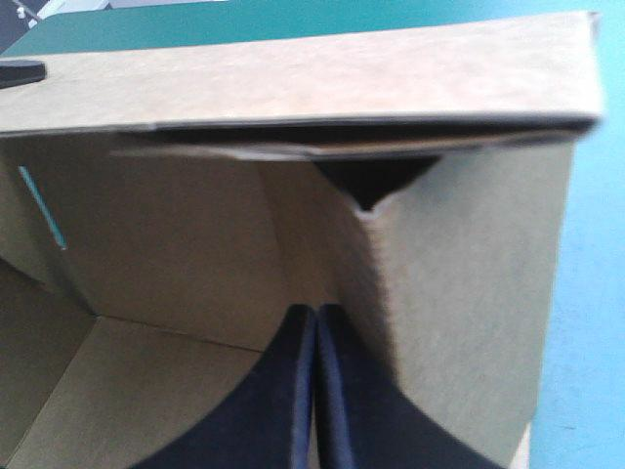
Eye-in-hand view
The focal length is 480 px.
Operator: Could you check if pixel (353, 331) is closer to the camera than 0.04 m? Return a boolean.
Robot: false
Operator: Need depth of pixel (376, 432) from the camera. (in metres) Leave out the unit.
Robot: 0.068
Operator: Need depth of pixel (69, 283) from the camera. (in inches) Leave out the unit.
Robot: 12.0
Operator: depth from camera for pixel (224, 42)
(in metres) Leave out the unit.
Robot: 0.565
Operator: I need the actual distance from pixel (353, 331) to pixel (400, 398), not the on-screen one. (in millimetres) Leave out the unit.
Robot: 24
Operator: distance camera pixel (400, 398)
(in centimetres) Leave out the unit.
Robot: 7.9
